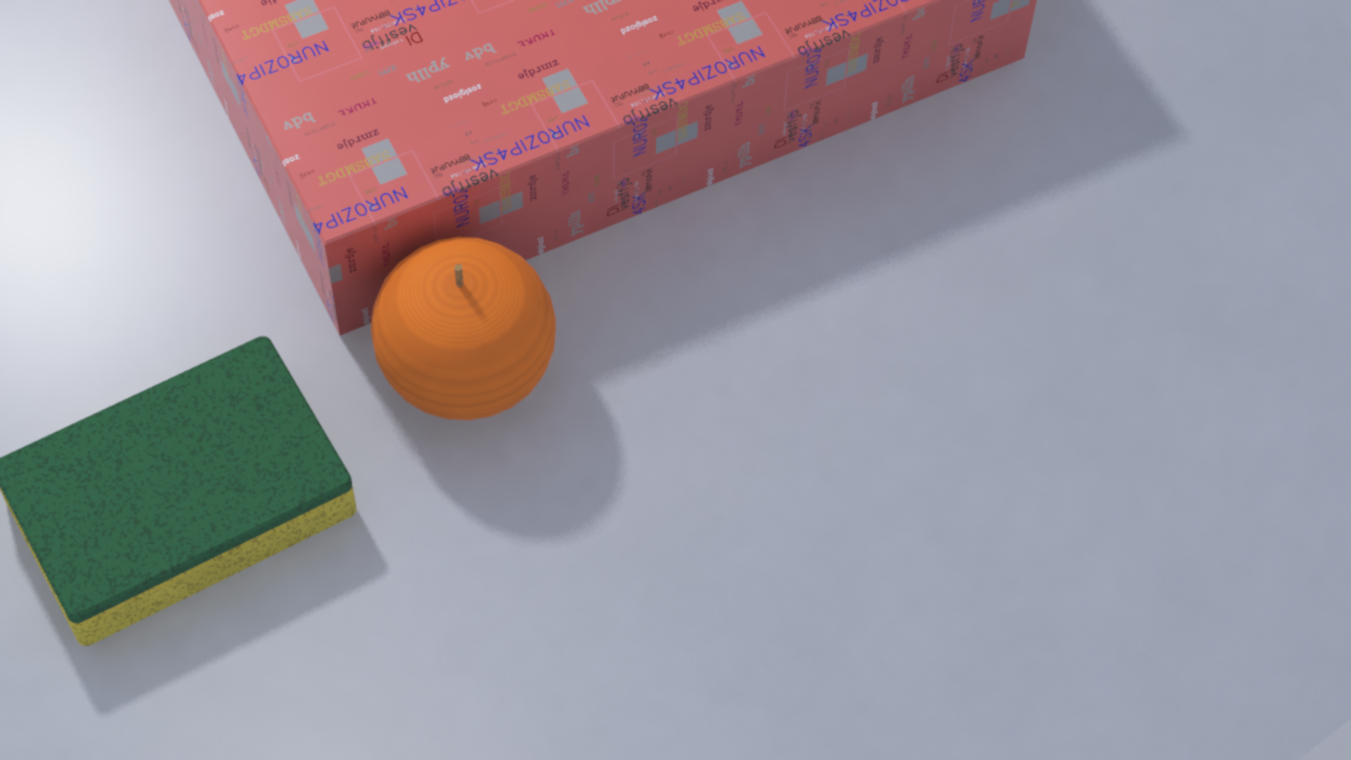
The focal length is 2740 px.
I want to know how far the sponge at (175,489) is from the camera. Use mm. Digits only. 878
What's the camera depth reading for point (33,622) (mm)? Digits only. 880
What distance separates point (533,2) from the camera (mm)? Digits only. 935
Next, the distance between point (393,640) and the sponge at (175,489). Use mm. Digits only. 85
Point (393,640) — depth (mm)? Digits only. 880
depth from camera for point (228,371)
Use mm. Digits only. 900
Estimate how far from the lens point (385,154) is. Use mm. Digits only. 902
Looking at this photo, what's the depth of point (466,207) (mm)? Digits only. 906
